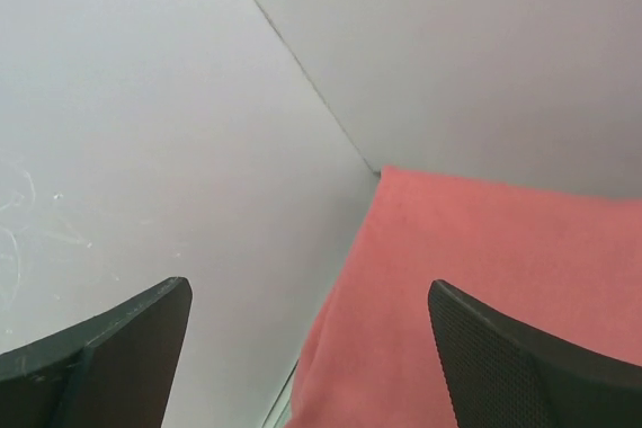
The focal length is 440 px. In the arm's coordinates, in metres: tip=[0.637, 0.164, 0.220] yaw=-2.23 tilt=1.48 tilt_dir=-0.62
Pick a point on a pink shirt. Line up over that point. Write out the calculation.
Pink shirt: pixel (409, 349)
Going straight down, the gripper lands at: (410, 383)
Gap right in the picture ≈ 0.002 m
Gap up in the picture ≈ 0.019 m
Picture right, in the arm's axes = (cos(yaw), sin(yaw)) = (cos(-2.23), sin(-2.23)) = (-0.612, -0.790)
Picture up, in the arm's axes = (-sin(yaw), cos(yaw)) = (0.790, -0.612)
Move = gap right × picture right + gap up × picture up = 0.002 × (-0.612, -0.790) + 0.019 × (0.790, -0.612) = (0.014, -0.013) m
New position = tip + move = (0.637, 0.164) + (0.014, -0.013) = (0.651, 0.151) m
Length of the move = √(0.014² + (-0.013)²) = 0.019 m
Lined up already (within 0.02 m)? 0.019 < 0.02, so yes
